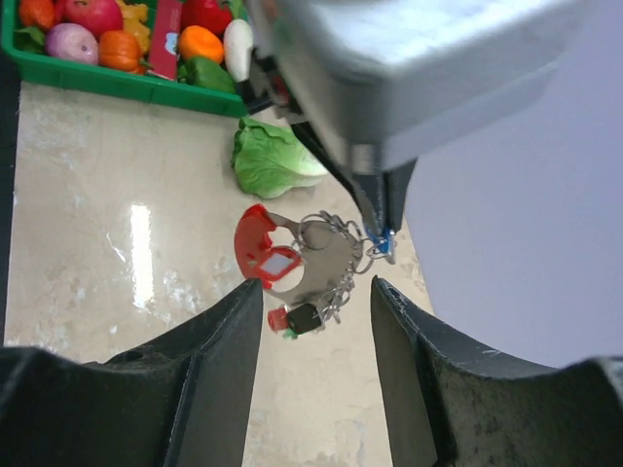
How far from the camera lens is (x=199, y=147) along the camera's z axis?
25.63 inches

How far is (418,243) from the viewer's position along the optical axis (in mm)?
845

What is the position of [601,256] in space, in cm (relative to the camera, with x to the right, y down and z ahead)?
(41.7, 2.5, 56.0)

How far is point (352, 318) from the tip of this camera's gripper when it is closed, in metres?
0.55

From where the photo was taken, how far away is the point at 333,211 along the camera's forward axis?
759 millimetres

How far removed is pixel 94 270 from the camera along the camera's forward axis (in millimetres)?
495

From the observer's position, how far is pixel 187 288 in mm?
550

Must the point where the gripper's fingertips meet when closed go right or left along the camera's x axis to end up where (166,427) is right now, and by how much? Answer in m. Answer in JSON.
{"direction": "left", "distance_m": 0.022}

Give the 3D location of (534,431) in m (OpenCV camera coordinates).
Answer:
(0.024, 0.022, 0.043)

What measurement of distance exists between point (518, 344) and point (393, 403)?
25.74 inches

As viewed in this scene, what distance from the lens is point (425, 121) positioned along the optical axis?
0.06 m

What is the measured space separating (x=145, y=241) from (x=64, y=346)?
0.543 ft

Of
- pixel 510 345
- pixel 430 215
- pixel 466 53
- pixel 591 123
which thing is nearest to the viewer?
pixel 466 53

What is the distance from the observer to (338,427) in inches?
23.20

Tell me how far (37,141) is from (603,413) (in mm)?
653

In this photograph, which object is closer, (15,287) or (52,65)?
(15,287)

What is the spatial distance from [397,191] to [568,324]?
0.57 m

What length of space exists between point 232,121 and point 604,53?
60.6 centimetres

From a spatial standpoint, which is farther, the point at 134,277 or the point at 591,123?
the point at 591,123

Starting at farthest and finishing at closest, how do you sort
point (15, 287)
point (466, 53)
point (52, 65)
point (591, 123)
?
point (591, 123) → point (52, 65) → point (15, 287) → point (466, 53)

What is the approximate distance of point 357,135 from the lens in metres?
0.06

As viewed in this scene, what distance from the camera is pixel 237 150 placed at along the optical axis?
64.4 centimetres

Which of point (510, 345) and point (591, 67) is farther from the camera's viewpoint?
point (510, 345)

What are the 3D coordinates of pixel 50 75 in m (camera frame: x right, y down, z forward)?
(-0.378, -0.230, 0.531)

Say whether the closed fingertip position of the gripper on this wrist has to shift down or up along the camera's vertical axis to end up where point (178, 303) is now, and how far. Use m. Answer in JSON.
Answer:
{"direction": "down", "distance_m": 0.071}

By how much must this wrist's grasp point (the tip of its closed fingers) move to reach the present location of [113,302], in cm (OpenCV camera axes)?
(-26.6, 6.4, 34.4)

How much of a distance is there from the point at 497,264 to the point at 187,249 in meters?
0.54
